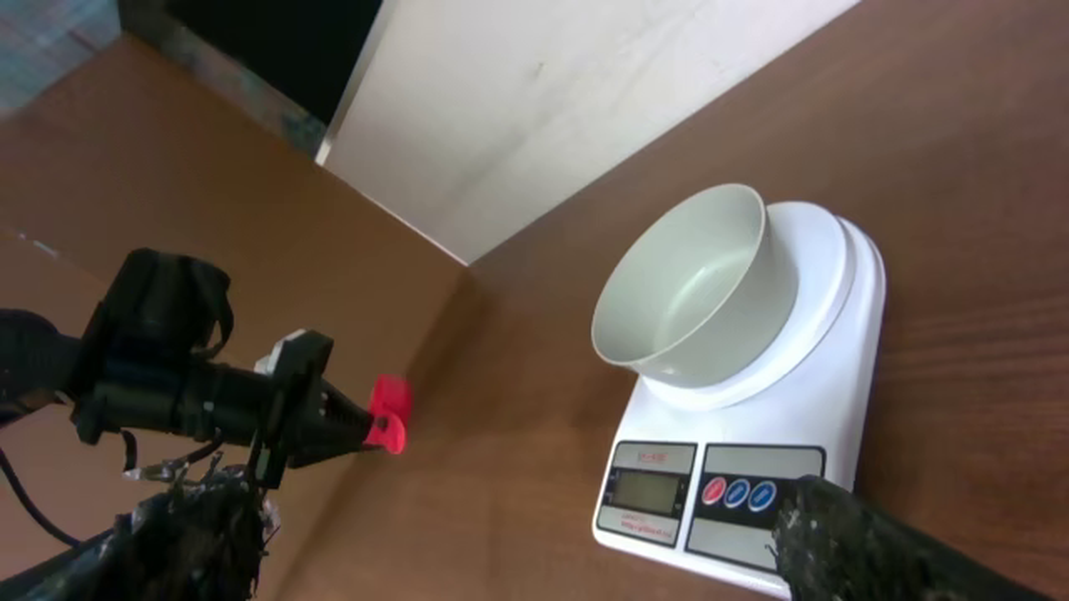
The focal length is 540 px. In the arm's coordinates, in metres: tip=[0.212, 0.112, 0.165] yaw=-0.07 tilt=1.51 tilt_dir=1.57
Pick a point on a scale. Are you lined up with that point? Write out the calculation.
Scale: pixel (719, 443)
Going straight down, the gripper lands: below the image
Error right in the image ≈ -0.032 m
Error up in the image ≈ 0.145 m
Image right, in the arm's axes = (cos(yaw), sin(yaw)) = (cos(-0.07), sin(-0.07)) = (0.998, -0.070)
Image up, in the arm's axes = (-sin(yaw), cos(yaw)) = (0.070, 0.998)
Move = error right × image right + error up × image up = -0.032 × (0.998, -0.070) + 0.145 × (0.070, 0.998) = (-0.022, 0.147) m
New position = tip + move = (0.212, 0.112) + (-0.022, 0.147) = (0.190, 0.259) m
Length of the move = √((-0.022)² + 0.147²) = 0.149 m
Lined up (within 0.02 m)? 0.149 ≥ 0.02, so no
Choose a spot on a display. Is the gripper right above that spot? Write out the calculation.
Display: pixel (643, 493)
Going straight down, the gripper lands: below the image
Error right in the image ≈ -0.089 m
Error up in the image ≈ 0.150 m
Image right, in the arm's axes = (cos(yaw), sin(yaw)) = (cos(-0.07), sin(-0.07)) = (0.998, -0.070)
Image up, in the arm's axes = (-sin(yaw), cos(yaw)) = (0.070, 0.998)
Move = error right × image right + error up × image up = -0.089 × (0.998, -0.070) + 0.150 × (0.070, 0.998) = (-0.078, 0.156) m
New position = tip + move = (0.212, 0.112) + (-0.078, 0.156) = (0.134, 0.268) m
Length of the move = √((-0.078)² + 0.156²) = 0.174 m
Lined up (within 0.02 m)? 0.174 ≥ 0.02, so no
